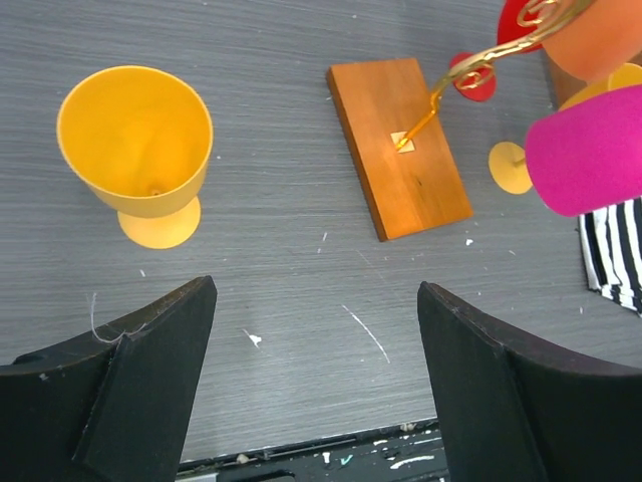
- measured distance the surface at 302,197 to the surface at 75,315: 241 mm
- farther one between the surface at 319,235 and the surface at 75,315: the surface at 319,235
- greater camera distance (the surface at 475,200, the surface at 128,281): the surface at 475,200
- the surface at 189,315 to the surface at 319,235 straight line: 306 mm
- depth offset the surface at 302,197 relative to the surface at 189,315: 306 mm
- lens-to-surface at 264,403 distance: 370 mm
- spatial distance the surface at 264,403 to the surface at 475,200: 346 mm
